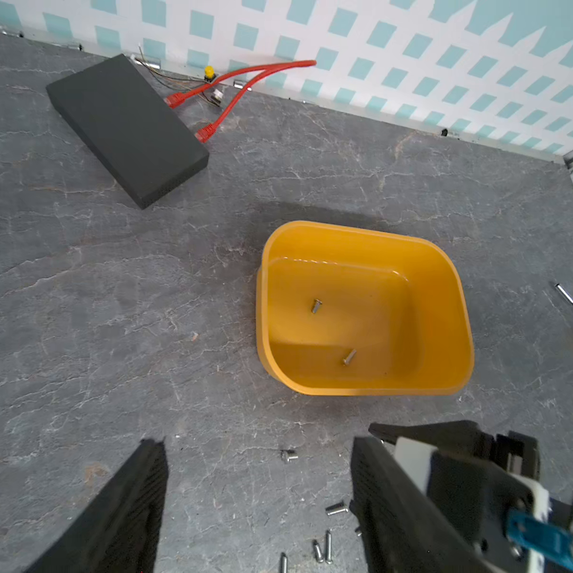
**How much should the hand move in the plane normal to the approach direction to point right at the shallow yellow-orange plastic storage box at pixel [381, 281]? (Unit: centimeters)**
16.8 cm to the right, 10.6 cm down

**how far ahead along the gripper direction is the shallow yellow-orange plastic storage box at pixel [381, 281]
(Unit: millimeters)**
311 mm

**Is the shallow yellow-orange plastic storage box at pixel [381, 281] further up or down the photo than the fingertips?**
up

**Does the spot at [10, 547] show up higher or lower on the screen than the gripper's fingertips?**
lower

